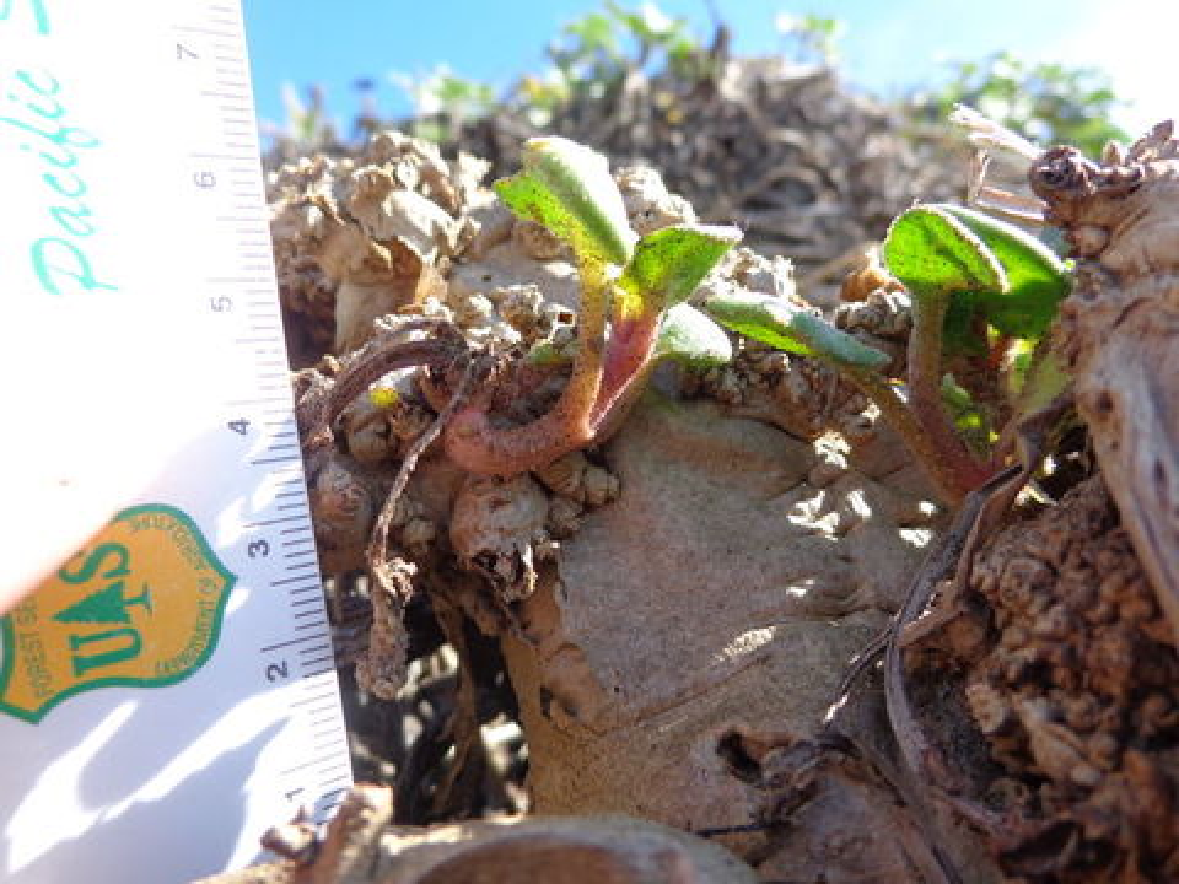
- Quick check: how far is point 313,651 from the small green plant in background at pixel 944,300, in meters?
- 0.063 meters
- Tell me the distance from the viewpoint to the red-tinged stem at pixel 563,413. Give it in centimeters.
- 13.3 centimeters
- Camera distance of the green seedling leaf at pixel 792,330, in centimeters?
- 12.9 centimeters
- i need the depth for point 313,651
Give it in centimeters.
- 13.7 centimeters
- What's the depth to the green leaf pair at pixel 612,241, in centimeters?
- 12.5 centimeters
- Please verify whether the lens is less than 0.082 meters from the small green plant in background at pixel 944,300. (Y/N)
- N
